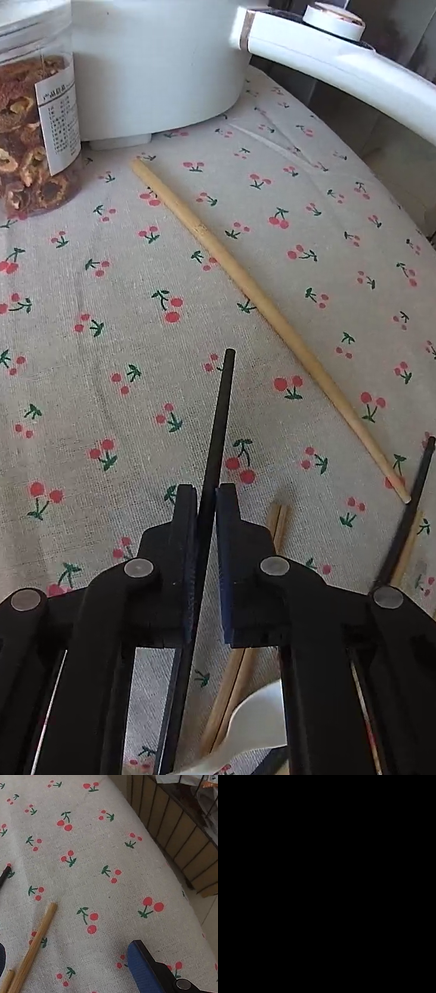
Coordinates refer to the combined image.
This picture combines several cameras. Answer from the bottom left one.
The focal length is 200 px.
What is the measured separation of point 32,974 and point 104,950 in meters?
0.05

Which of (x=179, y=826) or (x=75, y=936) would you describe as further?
(x=179, y=826)

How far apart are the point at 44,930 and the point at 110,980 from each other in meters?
0.05

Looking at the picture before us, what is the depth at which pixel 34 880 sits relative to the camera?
13.9 centimetres

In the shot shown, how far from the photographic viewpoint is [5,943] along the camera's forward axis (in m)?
0.13

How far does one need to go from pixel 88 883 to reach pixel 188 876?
1.090 ft

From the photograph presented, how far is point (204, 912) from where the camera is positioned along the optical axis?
1.524 feet

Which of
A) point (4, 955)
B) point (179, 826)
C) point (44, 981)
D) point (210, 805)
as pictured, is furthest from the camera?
point (179, 826)

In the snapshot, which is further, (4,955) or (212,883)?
(212,883)

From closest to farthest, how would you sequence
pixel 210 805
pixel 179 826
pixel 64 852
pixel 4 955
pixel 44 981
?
1. pixel 4 955
2. pixel 44 981
3. pixel 64 852
4. pixel 210 805
5. pixel 179 826

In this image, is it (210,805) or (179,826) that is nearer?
(210,805)

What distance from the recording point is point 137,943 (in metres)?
0.09

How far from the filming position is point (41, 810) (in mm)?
156

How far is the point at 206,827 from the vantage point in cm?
27.5

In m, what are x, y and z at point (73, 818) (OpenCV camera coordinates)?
(-0.027, -0.052, 0.153)

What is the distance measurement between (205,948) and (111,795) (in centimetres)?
14.0

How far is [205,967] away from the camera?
12.4 cm

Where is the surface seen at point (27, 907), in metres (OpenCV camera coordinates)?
(-0.056, 0.017, 0.133)

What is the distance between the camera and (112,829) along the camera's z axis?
149 mm

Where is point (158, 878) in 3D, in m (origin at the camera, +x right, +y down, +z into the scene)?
(0.034, -0.004, 0.139)

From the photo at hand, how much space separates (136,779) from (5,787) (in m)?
0.25

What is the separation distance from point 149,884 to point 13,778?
0.16m

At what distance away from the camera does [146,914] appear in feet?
0.43
